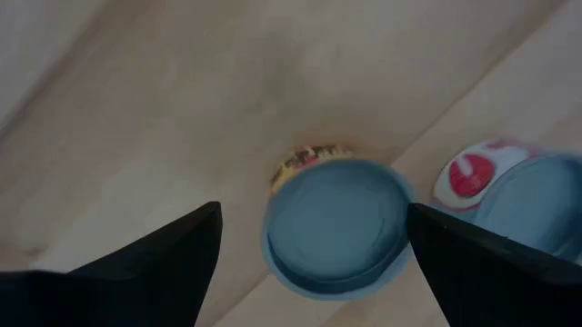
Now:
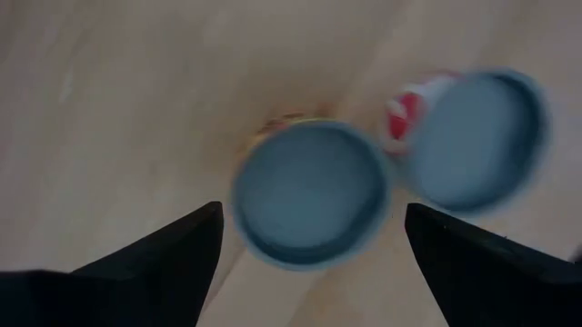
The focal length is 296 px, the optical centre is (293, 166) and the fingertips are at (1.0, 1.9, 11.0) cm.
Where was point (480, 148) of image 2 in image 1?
[533, 220]
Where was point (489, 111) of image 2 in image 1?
[550, 189]
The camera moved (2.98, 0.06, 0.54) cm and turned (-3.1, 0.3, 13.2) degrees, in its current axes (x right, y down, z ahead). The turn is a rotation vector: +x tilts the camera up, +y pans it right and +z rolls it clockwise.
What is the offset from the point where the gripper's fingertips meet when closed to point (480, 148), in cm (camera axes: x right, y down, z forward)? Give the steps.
Match in image 1: (533, 220)
Lens distortion: small
Corrected for the turn = (533, 220) rotated by (3.1, -0.3, -13.2) degrees = (534, 148)
Parallax in x = 534 - 480 = 54 px
Pixels from centre = 534 - 293 = 241 px
Depth = (focal length * move right - pixels from centre * move ahead) / parallax = (296 * 2.98 - 241 * 0.54) / 54 = (882.08 - 130.14) / 54 = 751.94 / 54 = 13.9 cm
Right of the camera = (x - centre x) * depth / focal length = (480 - 293) * 13.9 / 296 = 8.8 cm
Down from the camera = (y - centre y) * depth / focal length = (148 - 166) * 13.9 / 296 = -0.8 cm
From the fingertips = (right, down, depth) - fingertips = (8.8, -0.8, 13.9) - (1.0, 1.9, 11.0) = (7.8, -2.7, 2.9) cm
Between the fingers? no
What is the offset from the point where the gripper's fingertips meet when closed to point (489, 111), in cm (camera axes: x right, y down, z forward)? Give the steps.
Match in image 1: (550, 189)
Lens distortion: small
Corrected for the turn = (550, 189) rotated by (3.1, -0.3, -13.2) degrees = (545, 114)
Parallax in x = 545 - 489 = 56 px
Pixels from centre = 545 - 293 = 252 px
Depth = (focal length * move right - pixels from centre * move ahead) / parallax = (296 * 2.98 - 252 * 0.54) / 56 = (882.08 - 136.08) / 56 = 746 / 56 = 13.3 cm
Right of the camera ≈ 9.0 cm
Down from the camera ≈ -2.5 cm
From the fingertips = (right, down, depth) - fingertips = (9.0, -2.5, 13.3) - (1.0, 1.9, 11.0) = (8.0, -4.4, 2.3) cm
Between the fingers? no
